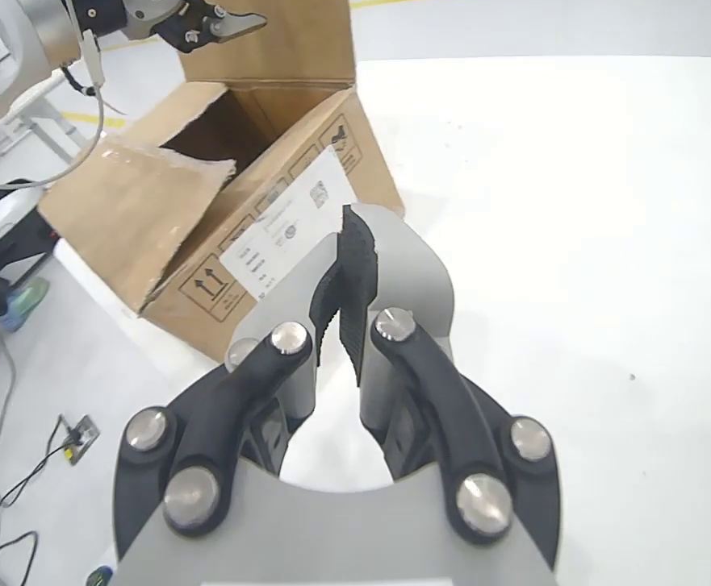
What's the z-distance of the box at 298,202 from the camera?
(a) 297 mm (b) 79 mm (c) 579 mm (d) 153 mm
a
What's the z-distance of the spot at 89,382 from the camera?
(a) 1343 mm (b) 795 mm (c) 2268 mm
a
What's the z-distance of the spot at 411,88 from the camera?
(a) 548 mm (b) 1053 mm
a
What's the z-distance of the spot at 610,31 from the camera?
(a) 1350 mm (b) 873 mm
a
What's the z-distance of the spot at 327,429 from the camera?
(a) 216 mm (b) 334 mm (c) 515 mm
b
